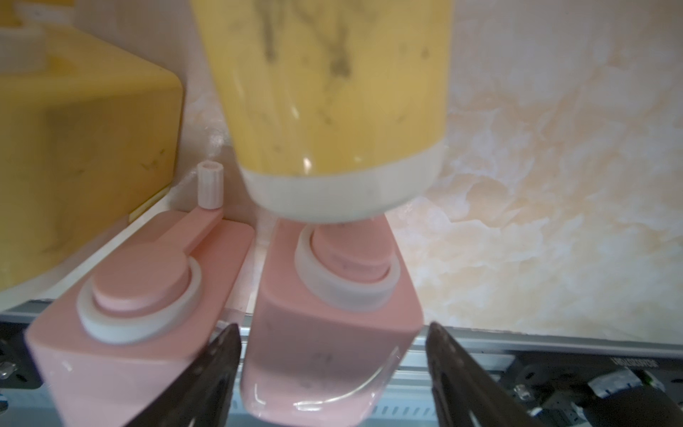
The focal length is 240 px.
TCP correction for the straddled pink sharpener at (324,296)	left 0 cm; up 4 cm
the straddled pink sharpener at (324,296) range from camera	7 cm
